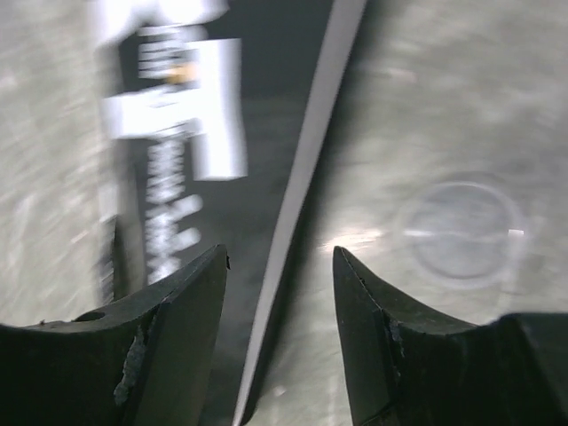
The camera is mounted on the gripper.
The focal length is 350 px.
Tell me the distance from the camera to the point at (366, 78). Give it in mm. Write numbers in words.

two hundred two millimetres

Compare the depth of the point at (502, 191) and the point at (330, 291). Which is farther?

the point at (330, 291)

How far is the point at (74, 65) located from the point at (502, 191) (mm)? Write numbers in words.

three hundred twenty-seven millimetres

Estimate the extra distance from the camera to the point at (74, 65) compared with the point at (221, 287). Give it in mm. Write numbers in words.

one hundred forty-three millimetres

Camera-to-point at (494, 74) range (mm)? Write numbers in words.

one hundred seventy-eight millimetres

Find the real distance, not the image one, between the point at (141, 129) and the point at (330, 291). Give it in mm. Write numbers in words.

one hundred seventy-three millimetres

